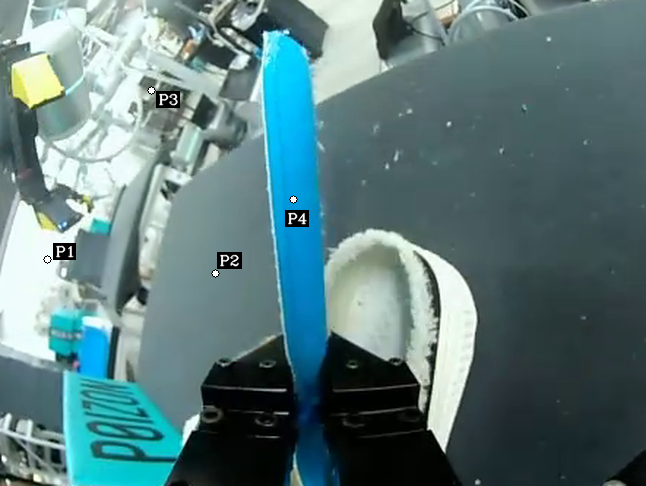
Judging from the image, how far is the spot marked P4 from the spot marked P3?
417.1 cm
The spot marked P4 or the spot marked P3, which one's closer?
The spot marked P4
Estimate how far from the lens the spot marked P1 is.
327.5 cm
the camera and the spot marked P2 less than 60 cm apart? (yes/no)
Yes
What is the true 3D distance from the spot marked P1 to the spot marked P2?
496.4 cm
